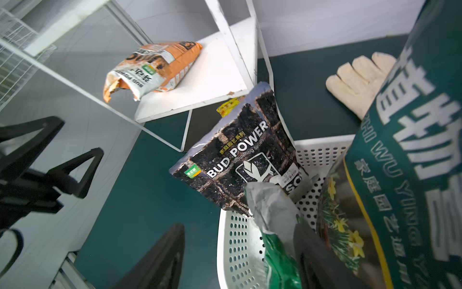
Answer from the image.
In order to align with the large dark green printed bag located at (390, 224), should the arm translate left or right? Pretty sure it's right.
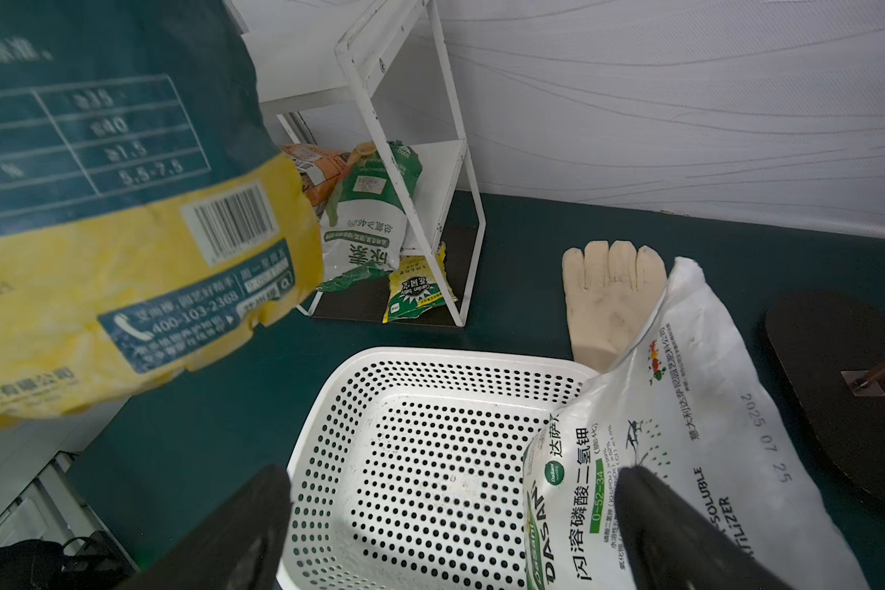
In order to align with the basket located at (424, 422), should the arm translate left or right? Pretty sure it's left.
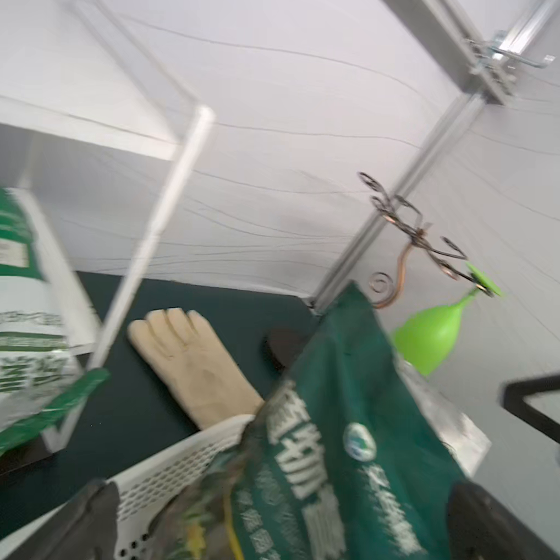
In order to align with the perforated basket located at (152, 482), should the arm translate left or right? Pretty sure it's left.
